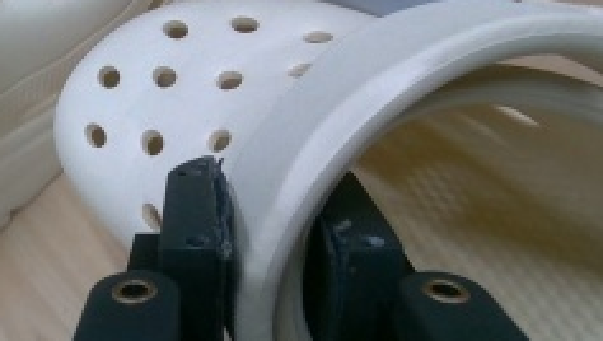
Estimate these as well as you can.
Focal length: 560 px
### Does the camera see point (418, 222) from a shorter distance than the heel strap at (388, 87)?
No.

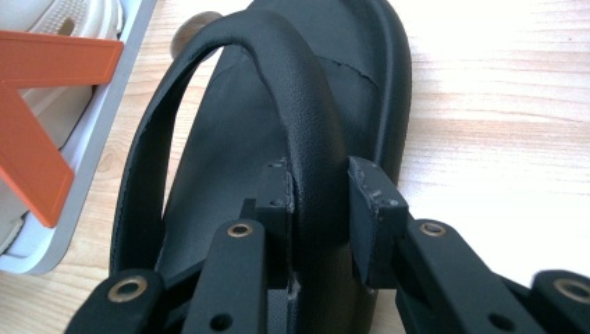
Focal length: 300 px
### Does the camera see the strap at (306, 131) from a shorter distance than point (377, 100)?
Yes.

